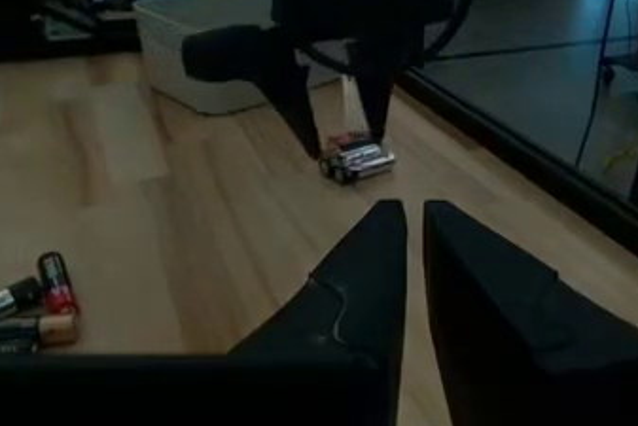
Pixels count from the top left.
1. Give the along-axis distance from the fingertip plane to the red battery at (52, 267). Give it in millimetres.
185 mm more.
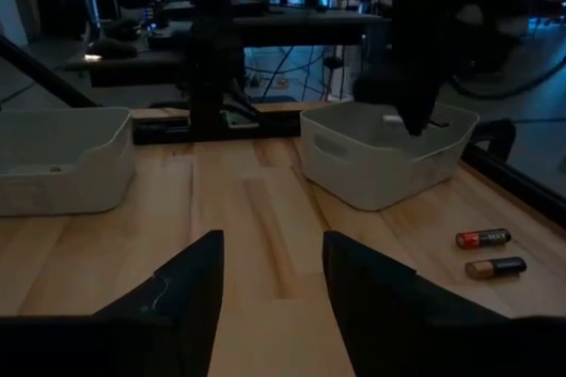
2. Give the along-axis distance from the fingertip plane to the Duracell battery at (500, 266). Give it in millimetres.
159 mm more.
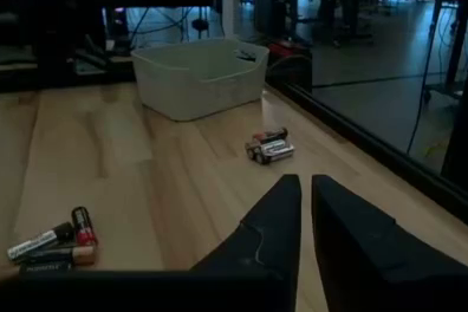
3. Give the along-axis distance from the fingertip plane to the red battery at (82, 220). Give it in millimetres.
180 mm more.
